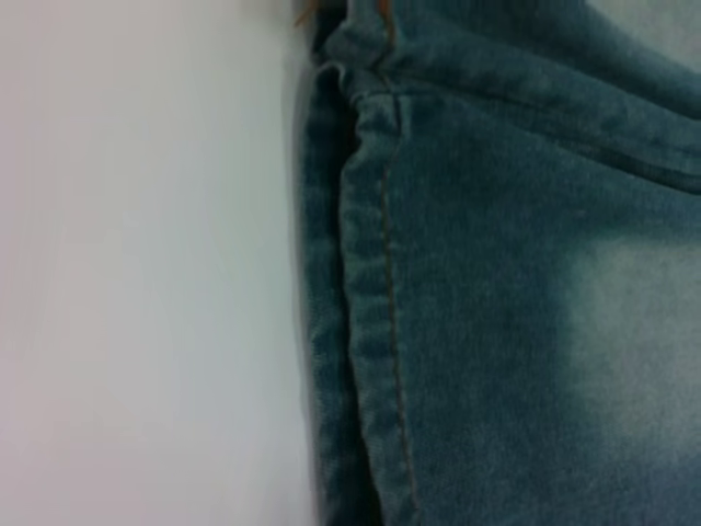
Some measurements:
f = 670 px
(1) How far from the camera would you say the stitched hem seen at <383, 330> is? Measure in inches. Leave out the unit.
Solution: 7.3
